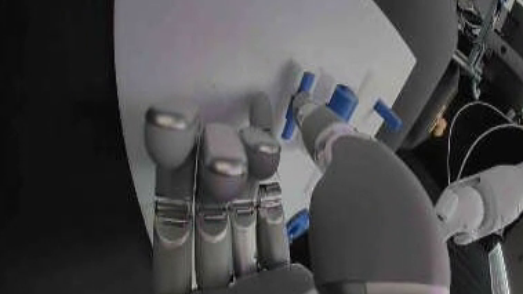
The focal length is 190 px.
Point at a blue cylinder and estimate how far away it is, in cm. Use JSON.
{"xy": [344, 101], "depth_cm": 15.1}
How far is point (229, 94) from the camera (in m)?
0.118
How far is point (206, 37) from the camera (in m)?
0.088
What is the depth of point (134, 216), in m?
0.123
